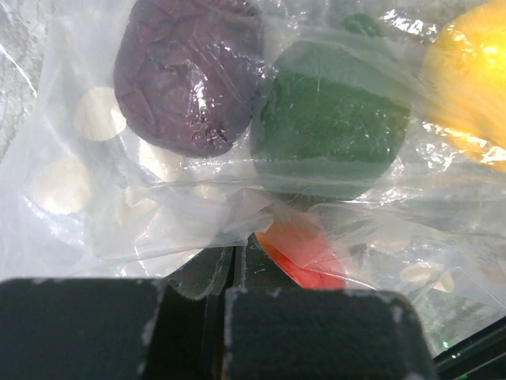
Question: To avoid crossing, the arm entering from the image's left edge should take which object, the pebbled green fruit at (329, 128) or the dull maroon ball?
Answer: the dull maroon ball

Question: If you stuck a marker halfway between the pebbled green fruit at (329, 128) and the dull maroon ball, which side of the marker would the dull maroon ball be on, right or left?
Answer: left

